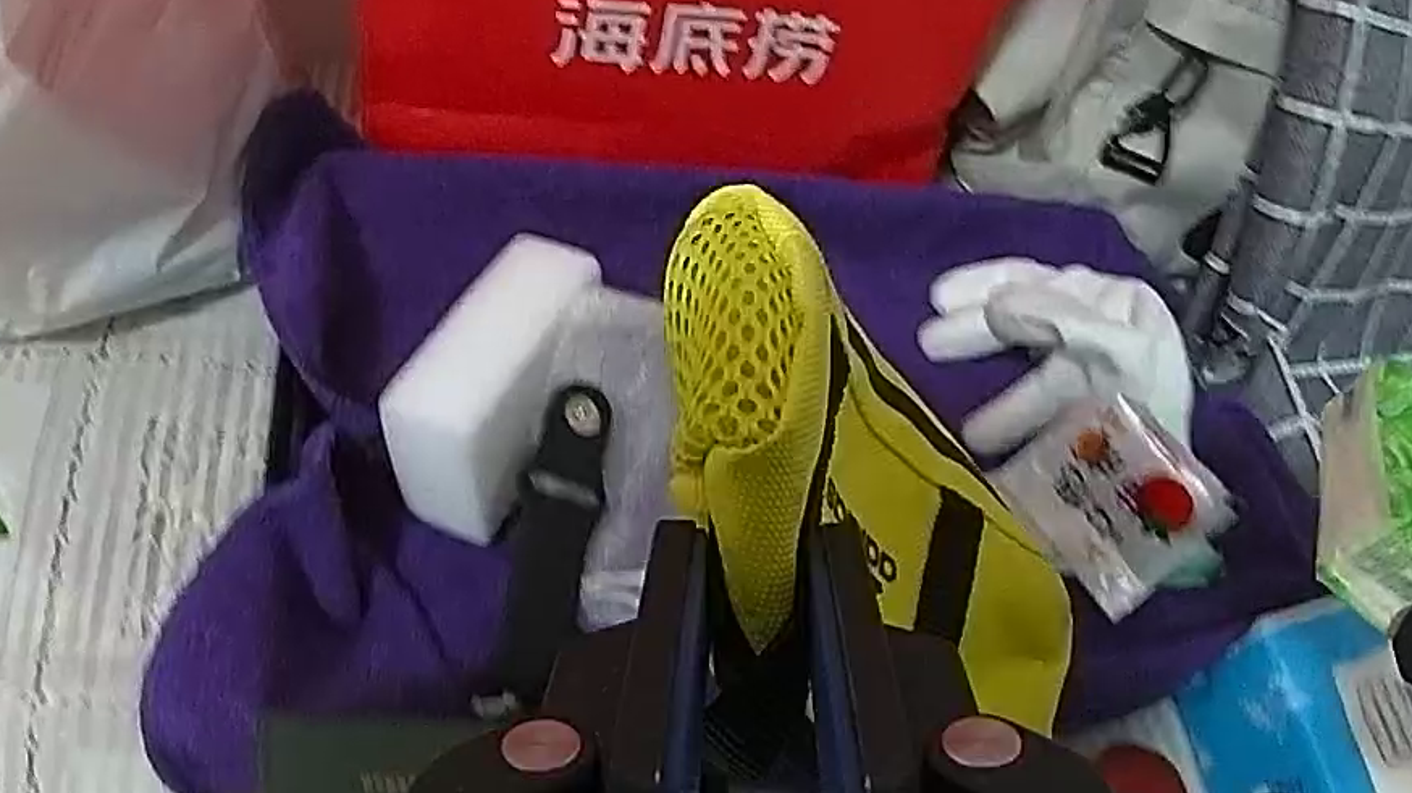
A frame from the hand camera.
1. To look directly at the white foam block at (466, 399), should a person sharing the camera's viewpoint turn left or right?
left
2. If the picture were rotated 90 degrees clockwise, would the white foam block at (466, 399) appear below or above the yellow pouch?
above
